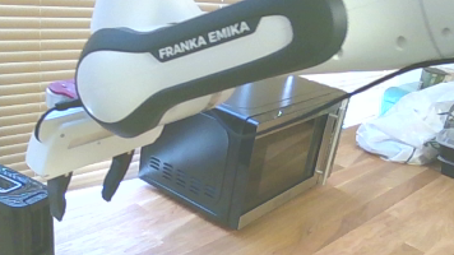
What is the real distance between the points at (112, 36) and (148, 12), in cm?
9.8
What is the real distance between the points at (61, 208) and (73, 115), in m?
0.146
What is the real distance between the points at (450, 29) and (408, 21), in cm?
2.8
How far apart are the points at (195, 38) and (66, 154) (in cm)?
26.5
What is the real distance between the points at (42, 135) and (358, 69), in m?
0.348
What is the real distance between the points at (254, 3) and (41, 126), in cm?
29.3
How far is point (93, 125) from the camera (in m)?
0.593
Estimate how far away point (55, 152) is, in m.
0.570
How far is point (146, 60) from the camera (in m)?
0.418
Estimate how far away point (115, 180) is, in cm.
72.3
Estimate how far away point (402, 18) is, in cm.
35.2
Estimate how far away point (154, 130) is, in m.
0.707
